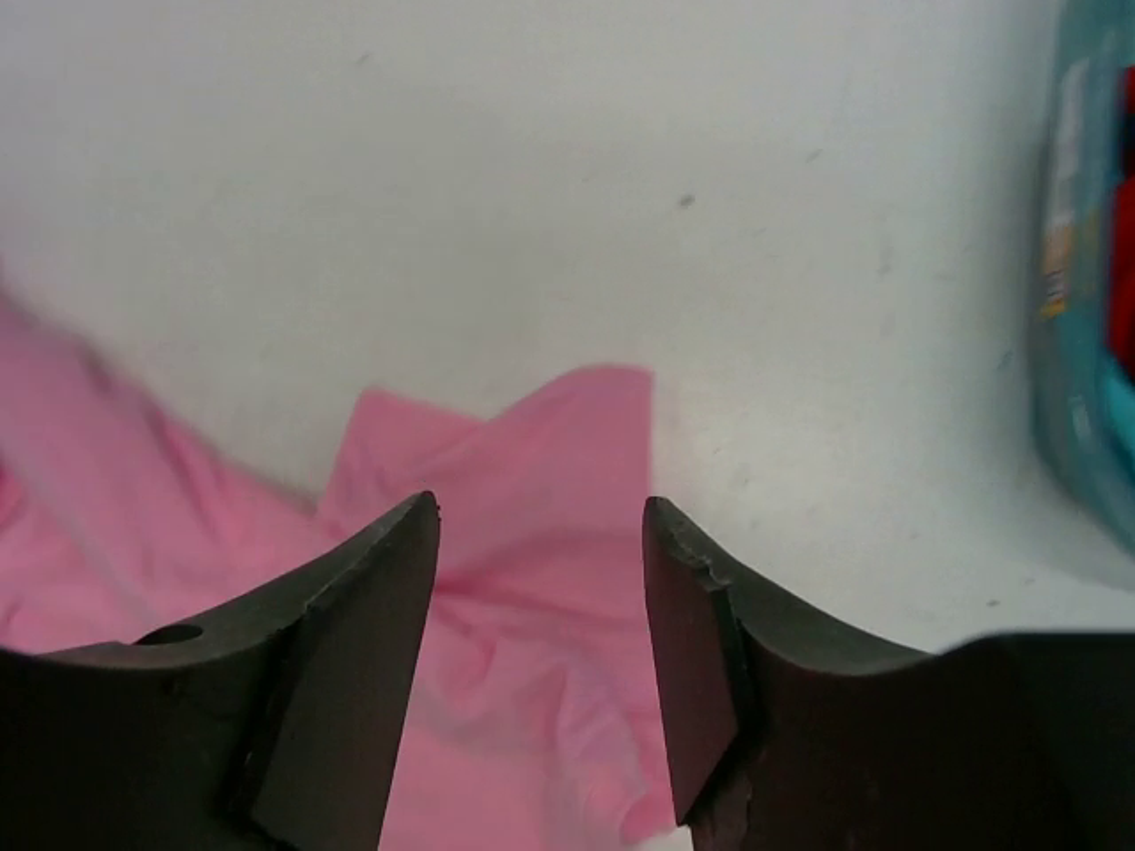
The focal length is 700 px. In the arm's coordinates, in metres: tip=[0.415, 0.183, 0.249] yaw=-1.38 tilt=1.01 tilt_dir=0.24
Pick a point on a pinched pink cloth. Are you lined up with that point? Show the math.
Pinched pink cloth: pixel (132, 530)
Where the gripper would land if it went straight down: (591, 518)
Gap right in the picture ≈ -0.262 m
Gap up in the picture ≈ -0.010 m
Picture right, in the arm's axes = (cos(yaw), sin(yaw)) = (cos(-1.38), sin(-1.38)) = (0.190, -0.982)
Picture up, in the arm's axes = (-sin(yaw), cos(yaw)) = (0.982, 0.190)
Move = gap right * picture right + gap up * picture up = -0.262 * (0.190, -0.982) + (-0.010) * (0.982, 0.190) = (-0.060, 0.255) m
Goal = tip + move = (0.415, 0.183) + (-0.060, 0.255) = (0.355, 0.438) m
Length of the move = sqrt((-0.060)^2 + 0.255^2) = 0.262 m
Lined up (within 0.02 m)? 0.262 >= 0.02, so no
